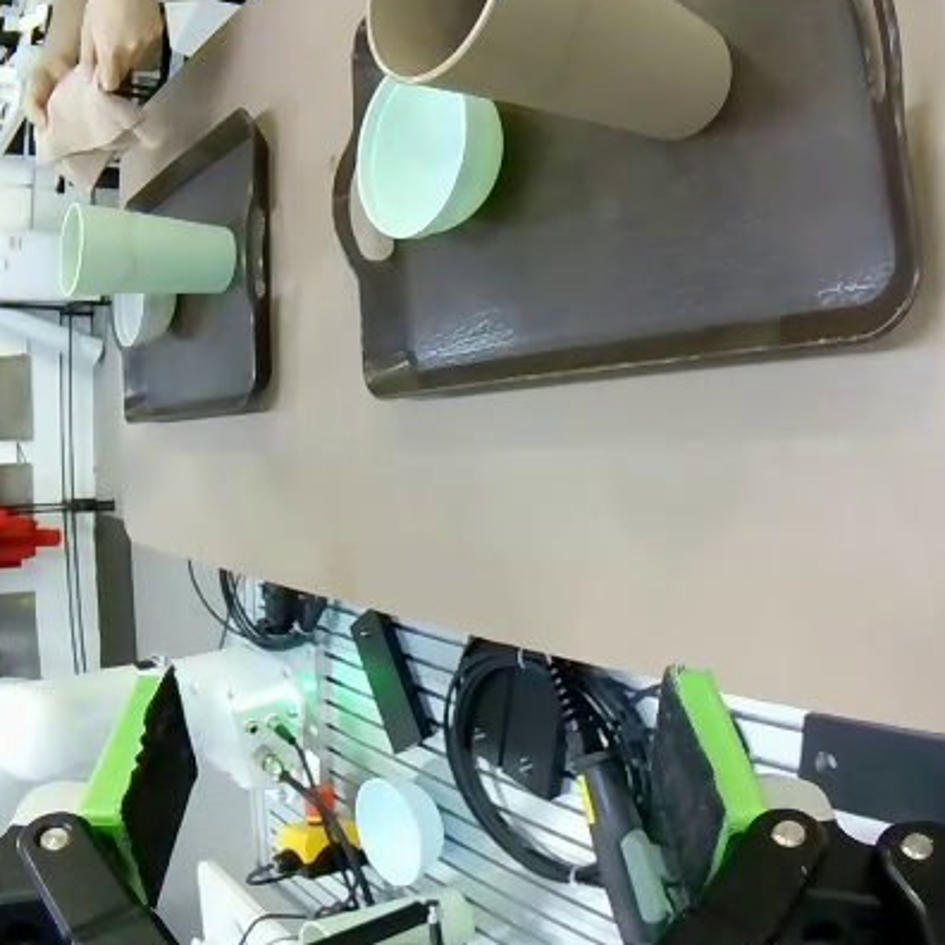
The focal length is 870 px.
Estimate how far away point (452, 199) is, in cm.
46.8
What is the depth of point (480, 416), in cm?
53.8
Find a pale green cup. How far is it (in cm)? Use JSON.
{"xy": [115, 249], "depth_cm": 71.5}
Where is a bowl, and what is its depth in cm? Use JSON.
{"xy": [428, 141], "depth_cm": 51.0}
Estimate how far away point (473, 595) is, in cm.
55.3
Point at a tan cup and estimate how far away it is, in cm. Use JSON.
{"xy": [490, 3], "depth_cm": 27.2}
